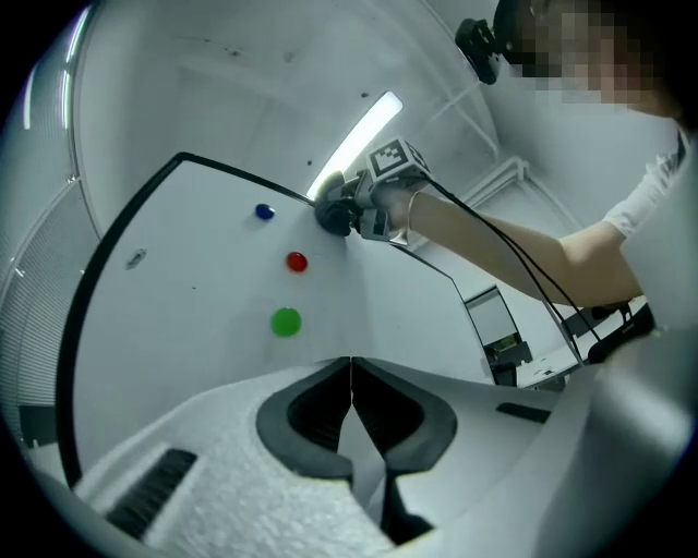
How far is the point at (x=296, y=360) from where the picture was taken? Looks like 138 millimeters.
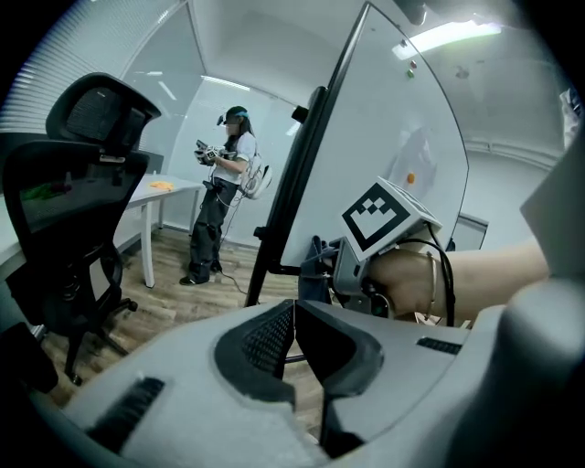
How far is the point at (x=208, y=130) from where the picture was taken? Looks like 1460 millimeters.
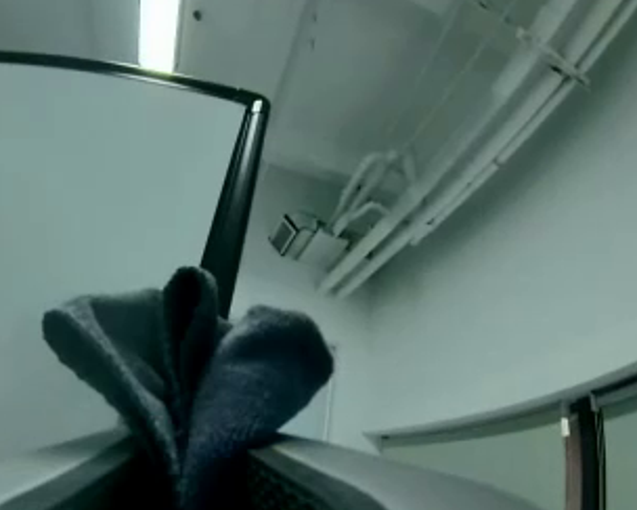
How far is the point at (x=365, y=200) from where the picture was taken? Looks like 2221 millimeters.
